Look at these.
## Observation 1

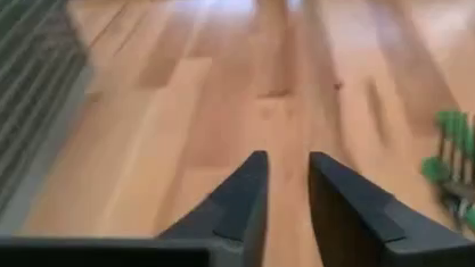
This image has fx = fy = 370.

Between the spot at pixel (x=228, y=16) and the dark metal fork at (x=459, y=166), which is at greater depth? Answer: The spot at pixel (x=228, y=16).
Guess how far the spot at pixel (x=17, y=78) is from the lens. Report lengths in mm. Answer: Around 291mm.
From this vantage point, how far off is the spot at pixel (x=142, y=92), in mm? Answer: Around 378mm.
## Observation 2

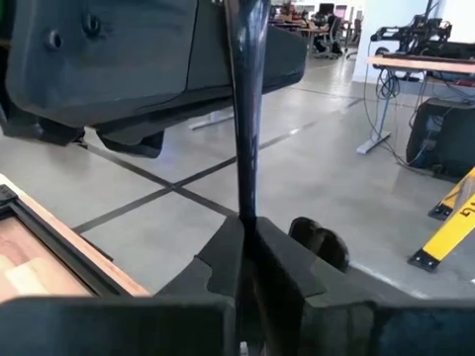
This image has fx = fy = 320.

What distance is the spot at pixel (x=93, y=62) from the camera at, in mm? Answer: Around 89mm.
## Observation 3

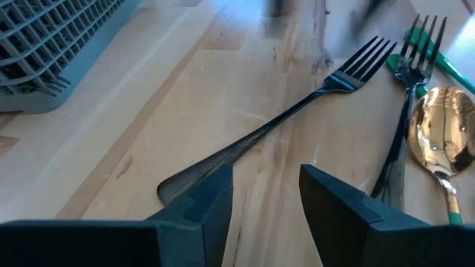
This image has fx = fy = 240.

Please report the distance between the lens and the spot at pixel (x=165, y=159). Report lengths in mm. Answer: Around 153mm.
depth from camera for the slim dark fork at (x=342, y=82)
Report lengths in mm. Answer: Around 184mm.
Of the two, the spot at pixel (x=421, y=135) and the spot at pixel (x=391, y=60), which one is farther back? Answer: The spot at pixel (x=391, y=60).
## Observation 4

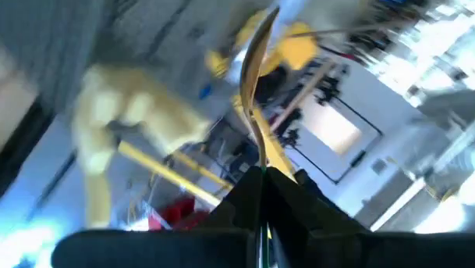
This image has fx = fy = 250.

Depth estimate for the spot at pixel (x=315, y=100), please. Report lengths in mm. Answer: Around 3323mm.
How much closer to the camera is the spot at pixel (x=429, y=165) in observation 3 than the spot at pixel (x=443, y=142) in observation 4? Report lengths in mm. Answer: 2850mm.
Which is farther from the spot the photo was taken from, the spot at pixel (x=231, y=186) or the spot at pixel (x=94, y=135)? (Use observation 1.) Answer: The spot at pixel (x=94, y=135).
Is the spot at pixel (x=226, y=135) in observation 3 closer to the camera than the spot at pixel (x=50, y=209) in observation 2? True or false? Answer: True.
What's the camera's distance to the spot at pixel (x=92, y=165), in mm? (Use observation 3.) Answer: Around 154mm.
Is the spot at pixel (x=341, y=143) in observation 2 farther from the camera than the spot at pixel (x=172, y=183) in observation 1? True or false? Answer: True.
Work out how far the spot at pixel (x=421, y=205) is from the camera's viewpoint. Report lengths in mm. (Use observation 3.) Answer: Around 120mm.
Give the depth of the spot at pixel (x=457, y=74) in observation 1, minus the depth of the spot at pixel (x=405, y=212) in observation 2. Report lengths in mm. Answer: -1601mm.
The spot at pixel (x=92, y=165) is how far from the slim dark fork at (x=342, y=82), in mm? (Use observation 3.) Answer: Around 187mm.
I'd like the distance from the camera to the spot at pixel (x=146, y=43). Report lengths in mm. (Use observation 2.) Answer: Around 94mm.
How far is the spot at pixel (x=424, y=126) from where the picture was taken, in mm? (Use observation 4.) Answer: Around 3126mm.
